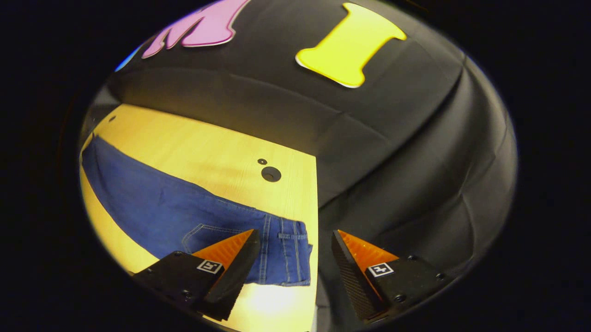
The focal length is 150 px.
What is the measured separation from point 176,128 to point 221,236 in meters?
0.416

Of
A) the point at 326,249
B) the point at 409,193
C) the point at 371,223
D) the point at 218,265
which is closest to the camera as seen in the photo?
the point at 218,265

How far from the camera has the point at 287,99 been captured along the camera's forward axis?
0.305 m

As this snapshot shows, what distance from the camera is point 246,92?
11.25 inches

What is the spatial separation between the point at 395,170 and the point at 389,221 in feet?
0.651

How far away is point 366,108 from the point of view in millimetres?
307

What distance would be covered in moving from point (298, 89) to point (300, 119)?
0.306 feet

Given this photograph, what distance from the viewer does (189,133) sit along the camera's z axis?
0.359 metres

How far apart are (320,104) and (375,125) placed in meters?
0.168

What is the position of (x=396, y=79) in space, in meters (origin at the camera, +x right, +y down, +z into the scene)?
(0.231, -0.237, 0.219)

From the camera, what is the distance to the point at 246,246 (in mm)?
100

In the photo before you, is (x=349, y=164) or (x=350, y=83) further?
(x=349, y=164)

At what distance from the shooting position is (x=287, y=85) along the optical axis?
0.272 meters

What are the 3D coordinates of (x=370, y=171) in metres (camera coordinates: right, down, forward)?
(0.282, 0.007, 0.510)

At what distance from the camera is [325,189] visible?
1.978 ft

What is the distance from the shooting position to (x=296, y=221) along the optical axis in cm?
29.7

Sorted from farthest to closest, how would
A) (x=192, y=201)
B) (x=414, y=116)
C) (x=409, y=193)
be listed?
(x=409, y=193), (x=414, y=116), (x=192, y=201)

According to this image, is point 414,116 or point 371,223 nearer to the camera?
point 414,116

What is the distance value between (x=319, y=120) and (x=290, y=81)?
136 mm

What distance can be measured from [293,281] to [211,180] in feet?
0.961

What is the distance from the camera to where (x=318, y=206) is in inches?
26.33

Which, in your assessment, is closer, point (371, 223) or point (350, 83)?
point (350, 83)

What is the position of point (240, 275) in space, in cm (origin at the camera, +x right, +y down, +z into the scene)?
(-3.7, 8.1, 6.9)
